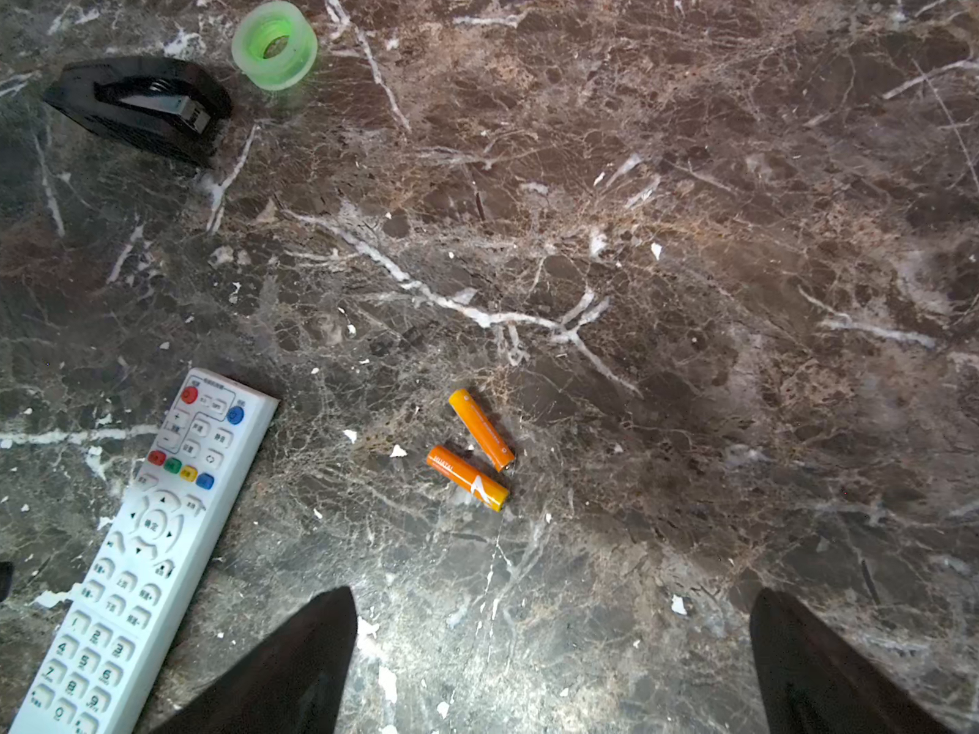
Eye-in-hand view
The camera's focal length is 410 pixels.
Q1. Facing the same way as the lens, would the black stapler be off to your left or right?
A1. Left.

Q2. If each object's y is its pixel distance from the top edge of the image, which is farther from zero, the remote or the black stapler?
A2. The remote.

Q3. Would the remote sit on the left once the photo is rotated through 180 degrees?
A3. No.

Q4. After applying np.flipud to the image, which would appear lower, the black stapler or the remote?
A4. The black stapler.

